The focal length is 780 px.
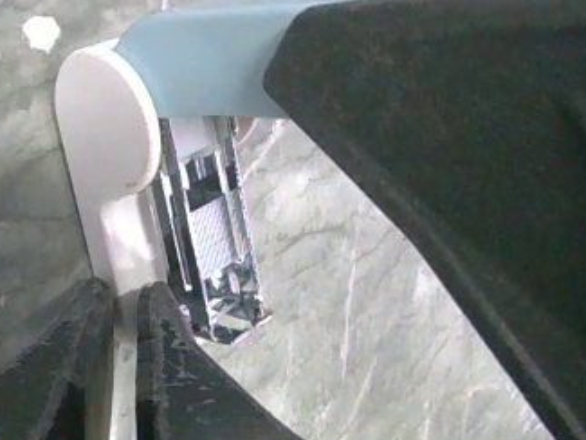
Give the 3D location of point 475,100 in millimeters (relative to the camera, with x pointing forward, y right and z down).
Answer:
(84, 18, -12)

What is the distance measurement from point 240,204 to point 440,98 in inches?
2.85

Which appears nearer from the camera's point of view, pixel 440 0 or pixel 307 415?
pixel 440 0

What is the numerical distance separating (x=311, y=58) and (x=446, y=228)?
25mm

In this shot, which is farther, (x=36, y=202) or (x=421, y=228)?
(x=36, y=202)

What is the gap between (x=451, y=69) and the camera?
0.276 feet

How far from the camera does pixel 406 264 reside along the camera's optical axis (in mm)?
233

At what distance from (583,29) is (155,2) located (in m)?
0.096

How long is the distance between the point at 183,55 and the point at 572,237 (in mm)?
60

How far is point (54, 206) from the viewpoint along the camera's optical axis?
0.139 meters

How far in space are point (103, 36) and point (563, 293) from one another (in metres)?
0.094

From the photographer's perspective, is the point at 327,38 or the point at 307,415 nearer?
the point at 327,38

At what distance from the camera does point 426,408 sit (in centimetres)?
25.3

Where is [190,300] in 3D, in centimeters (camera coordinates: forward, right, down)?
(14.8, -2.0, 1.5)

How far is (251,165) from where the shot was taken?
17.8cm

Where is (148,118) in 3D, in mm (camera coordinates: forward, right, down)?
(121, -23, -16)

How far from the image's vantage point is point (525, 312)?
0.089 meters

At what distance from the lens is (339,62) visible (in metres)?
0.092

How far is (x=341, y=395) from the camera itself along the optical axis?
0.218 meters

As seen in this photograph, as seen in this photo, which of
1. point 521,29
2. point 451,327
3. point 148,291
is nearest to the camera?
point 521,29

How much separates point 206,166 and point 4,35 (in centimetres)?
4.2

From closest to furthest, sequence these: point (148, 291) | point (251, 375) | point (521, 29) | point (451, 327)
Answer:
point (521, 29)
point (148, 291)
point (251, 375)
point (451, 327)

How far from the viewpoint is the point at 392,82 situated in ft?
0.292
